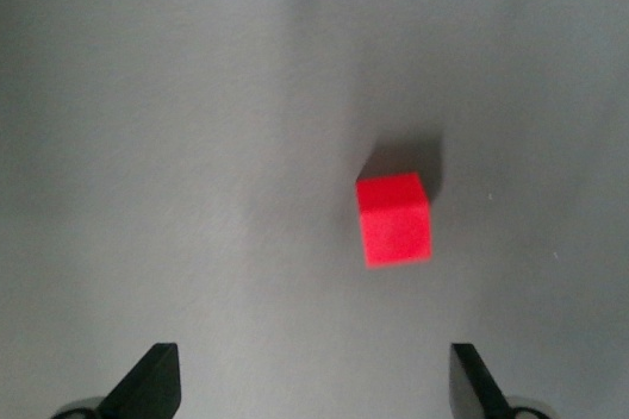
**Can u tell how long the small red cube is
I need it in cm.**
4.9 cm

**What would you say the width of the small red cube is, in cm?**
3.5 cm

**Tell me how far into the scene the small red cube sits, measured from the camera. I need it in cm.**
23.4 cm

